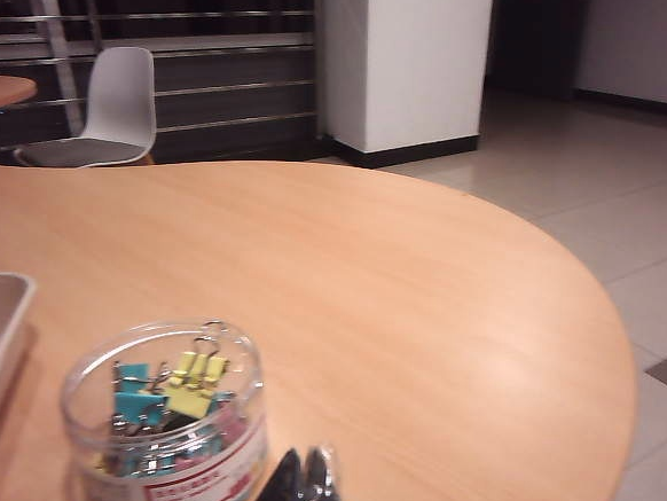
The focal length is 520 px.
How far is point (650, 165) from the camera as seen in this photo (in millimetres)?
3543

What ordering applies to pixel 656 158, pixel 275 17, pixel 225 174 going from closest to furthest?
pixel 225 174, pixel 275 17, pixel 656 158

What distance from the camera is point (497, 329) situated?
41.2 cm

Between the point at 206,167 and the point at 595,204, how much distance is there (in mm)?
2668

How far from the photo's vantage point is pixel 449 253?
53.8 centimetres

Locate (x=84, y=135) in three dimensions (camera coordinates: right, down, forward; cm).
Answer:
(-110.9, -51.0, 237.3)

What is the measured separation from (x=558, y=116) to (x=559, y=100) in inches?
34.52

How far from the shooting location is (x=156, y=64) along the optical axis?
3168mm

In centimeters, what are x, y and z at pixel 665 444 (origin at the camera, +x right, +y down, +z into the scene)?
(85.4, 49.9, 131.7)

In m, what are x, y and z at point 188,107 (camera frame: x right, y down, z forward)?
(-0.917, -0.907, 3.351)

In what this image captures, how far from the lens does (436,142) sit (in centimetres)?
374.9

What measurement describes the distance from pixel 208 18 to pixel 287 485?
11.514ft

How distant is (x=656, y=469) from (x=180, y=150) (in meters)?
3.048

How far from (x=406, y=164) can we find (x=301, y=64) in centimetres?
98.6

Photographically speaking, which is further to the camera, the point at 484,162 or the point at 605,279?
the point at 484,162

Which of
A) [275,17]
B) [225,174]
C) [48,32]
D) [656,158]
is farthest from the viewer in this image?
[656,158]

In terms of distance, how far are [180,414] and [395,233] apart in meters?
0.369

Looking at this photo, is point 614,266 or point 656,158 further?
point 656,158

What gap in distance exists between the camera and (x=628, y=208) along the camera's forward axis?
2.848 m

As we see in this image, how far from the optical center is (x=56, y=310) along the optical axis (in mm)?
457

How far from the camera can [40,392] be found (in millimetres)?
360

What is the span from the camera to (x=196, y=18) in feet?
10.421

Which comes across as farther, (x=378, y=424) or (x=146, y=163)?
(x=146, y=163)
